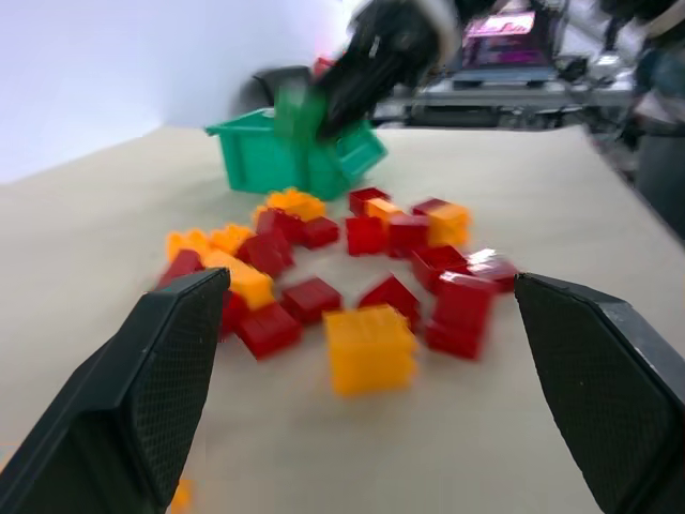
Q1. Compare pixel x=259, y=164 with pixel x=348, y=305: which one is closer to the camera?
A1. Pixel x=348, y=305.

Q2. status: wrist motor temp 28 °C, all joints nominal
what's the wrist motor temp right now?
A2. The wrist motor is at 28 °C.

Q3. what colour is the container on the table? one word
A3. Green

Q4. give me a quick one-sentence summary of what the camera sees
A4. A gripper's two dark jaws are open over a pale table with a pile of red and yellow-orange blocks, and a green bin and another robot arm are behind it.

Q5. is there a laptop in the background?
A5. Yes, there's an open laptop in the background.

